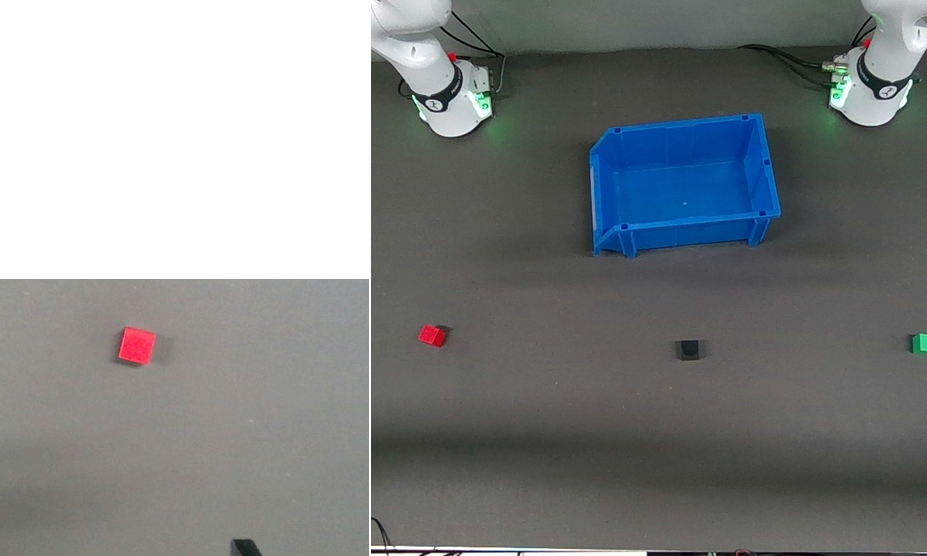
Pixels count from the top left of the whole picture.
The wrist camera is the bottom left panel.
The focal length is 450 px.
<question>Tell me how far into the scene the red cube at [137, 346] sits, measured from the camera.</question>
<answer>0.530 m.</answer>
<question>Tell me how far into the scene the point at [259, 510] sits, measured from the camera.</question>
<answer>0.616 m.</answer>
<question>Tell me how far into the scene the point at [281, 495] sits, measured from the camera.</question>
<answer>0.615 m.</answer>
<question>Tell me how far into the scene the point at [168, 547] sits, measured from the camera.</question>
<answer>0.614 m.</answer>
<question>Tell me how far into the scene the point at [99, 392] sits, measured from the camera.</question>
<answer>0.557 m.</answer>
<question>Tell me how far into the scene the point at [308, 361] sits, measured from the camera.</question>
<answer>0.578 m.</answer>
